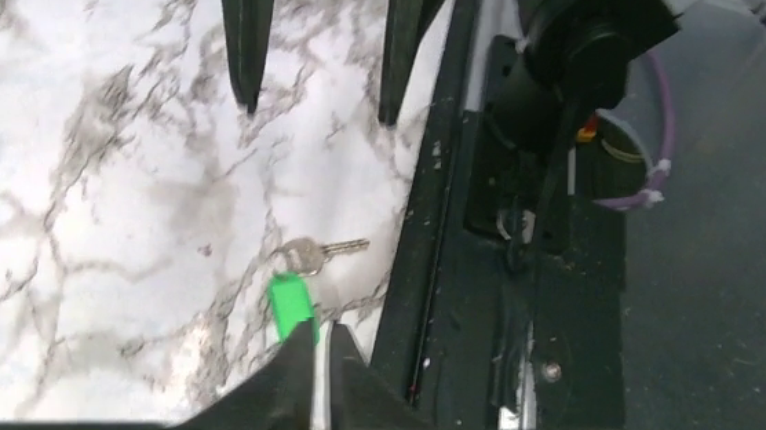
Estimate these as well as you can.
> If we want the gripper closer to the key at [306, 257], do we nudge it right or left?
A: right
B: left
B: left
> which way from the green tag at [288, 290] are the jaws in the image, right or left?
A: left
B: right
B: right
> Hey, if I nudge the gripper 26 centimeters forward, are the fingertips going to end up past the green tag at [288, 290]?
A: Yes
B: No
A: Yes
